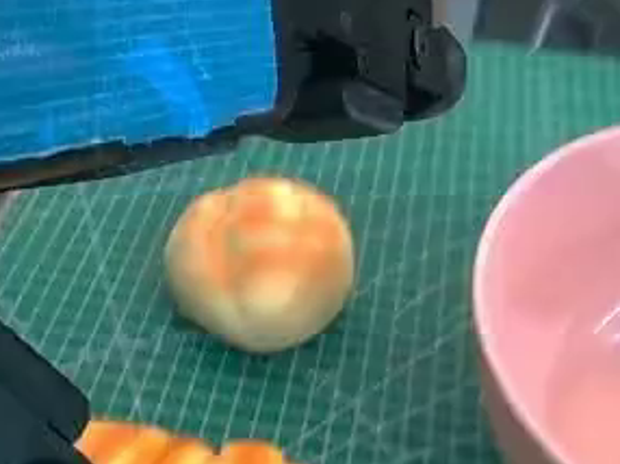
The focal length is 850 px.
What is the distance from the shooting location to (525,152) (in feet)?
1.503

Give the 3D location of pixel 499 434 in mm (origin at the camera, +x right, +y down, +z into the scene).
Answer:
(57, 61, 255)

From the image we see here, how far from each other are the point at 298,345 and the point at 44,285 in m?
0.117

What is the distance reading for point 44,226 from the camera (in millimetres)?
401

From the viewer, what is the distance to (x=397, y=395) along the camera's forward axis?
340 mm

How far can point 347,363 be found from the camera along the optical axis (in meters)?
0.351

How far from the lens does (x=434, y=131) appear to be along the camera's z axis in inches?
18.47

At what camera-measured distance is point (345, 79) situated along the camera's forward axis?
0.117 metres

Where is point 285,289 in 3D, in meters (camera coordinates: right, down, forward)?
(-0.010, 0.023, 0.331)

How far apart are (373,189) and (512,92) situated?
0.123 meters

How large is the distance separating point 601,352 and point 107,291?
0.210 m

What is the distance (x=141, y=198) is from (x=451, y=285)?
15.6 centimetres

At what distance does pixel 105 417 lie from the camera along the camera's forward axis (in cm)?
32.7

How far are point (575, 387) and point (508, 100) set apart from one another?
0.691 feet

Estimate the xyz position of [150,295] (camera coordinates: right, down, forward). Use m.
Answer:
(-0.070, 0.028, 0.372)

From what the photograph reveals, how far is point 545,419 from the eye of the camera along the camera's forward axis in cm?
31.3

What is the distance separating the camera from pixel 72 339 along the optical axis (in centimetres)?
35.3
